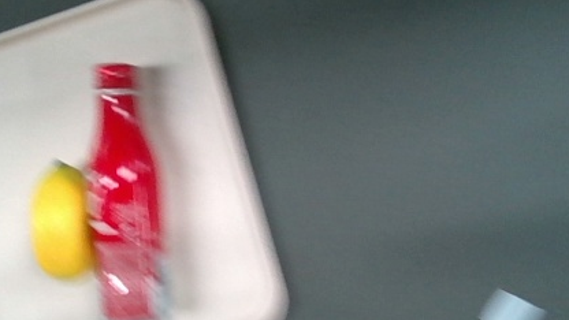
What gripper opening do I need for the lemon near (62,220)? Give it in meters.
roughly 0.039 m
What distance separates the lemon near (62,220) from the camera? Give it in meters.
I'd estimate 0.362 m.
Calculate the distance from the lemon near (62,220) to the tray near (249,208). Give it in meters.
Roughly 0.134 m in a straight line.
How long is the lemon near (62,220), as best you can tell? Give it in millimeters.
Best guess, 81 mm.
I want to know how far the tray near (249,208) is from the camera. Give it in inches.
15.5 in from the camera.
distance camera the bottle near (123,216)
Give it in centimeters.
About 35.9 cm from the camera.
